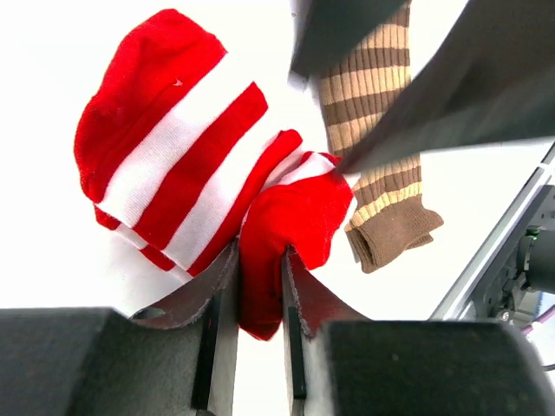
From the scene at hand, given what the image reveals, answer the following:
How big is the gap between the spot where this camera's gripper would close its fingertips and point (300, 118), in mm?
72

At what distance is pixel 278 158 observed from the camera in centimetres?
15.2

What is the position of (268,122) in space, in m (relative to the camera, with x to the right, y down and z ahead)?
(-0.004, -0.039, 0.152)

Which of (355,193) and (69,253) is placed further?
(355,193)

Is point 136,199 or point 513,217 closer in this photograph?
point 136,199

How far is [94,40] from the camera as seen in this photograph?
0.386 feet

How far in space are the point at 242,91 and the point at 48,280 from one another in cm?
10.0

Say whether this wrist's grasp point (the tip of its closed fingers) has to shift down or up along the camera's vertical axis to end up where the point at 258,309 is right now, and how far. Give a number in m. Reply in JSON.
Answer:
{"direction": "down", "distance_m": 0.021}

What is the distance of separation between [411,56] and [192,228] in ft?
0.62

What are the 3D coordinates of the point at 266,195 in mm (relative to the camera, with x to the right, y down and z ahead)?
(-4, -6, 136)

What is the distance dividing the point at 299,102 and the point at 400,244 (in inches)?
4.05

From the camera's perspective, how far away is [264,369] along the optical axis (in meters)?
0.17

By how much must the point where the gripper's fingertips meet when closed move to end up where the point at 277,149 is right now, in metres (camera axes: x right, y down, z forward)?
(0.006, -0.045, 0.002)

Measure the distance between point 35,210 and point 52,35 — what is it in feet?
0.19

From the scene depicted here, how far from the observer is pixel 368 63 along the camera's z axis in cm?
19.0

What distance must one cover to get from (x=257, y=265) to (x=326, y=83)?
104mm

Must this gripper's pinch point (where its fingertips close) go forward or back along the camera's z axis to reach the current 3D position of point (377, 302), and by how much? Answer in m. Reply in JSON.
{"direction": "forward", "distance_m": 0.077}

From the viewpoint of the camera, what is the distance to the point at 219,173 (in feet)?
0.44

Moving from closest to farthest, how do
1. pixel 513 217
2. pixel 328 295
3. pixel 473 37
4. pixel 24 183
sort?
pixel 473 37 → pixel 328 295 → pixel 24 183 → pixel 513 217

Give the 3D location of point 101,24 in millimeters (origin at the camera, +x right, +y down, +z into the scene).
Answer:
(-62, -65, 118)

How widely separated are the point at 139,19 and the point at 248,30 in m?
0.05

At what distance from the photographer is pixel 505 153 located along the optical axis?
1.083 ft

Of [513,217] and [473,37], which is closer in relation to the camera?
[473,37]

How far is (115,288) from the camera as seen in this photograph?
129 millimetres

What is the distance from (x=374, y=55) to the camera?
7.60 inches

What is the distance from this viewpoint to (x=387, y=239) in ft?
0.65

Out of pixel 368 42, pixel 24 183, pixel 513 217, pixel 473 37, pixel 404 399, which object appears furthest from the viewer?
pixel 513 217
